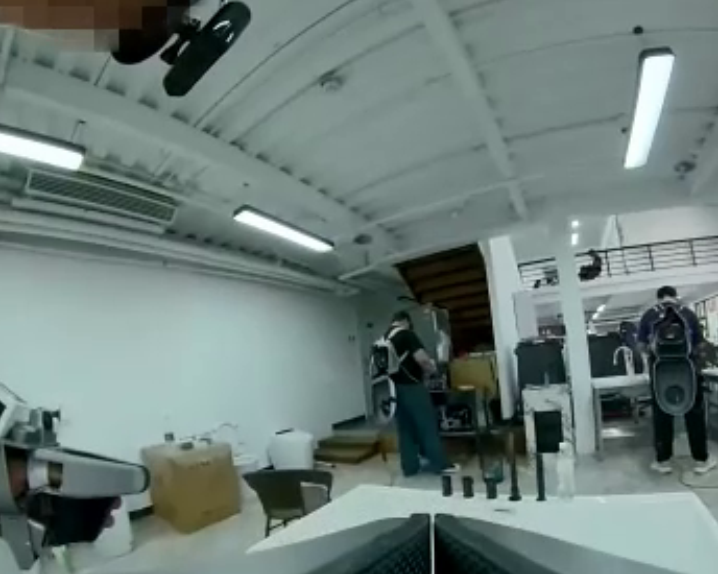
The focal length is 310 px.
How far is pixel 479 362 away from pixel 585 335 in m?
1.173

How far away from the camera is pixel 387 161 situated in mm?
2558

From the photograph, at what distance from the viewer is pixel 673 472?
1.345 meters

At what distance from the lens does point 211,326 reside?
10.695 ft

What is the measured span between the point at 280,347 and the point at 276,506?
2527mm

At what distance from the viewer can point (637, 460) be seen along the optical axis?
1.764 metres

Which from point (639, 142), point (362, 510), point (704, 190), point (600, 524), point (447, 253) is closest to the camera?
point (600, 524)

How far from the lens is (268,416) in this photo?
349.0 centimetres

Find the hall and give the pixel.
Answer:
(673, 374)

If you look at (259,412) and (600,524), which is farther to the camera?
(259,412)

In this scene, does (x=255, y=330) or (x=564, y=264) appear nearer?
(x=564, y=264)

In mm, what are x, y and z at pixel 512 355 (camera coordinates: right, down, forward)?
(1863, 802, 3446)

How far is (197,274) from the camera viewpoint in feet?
10.723

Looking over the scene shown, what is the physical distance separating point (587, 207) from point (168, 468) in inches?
177.35

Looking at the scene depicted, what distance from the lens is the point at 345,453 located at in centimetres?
349.4

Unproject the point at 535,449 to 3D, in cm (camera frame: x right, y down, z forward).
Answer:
(156.6, 144.3, 225.8)

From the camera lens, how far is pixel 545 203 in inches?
117.48

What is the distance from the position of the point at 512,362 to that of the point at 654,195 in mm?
2479
